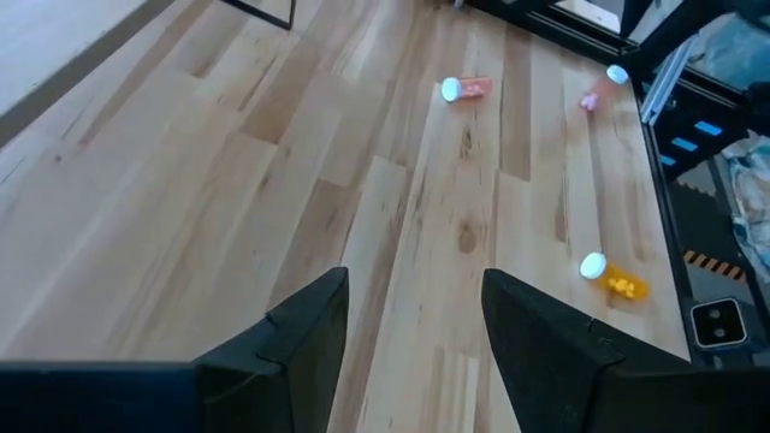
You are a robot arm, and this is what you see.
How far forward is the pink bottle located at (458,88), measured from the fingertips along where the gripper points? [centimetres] 38.0 cm from the fingertips.
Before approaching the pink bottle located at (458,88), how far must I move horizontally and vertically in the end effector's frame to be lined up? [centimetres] Shift 7.1 cm to the right and 4.5 cm up.
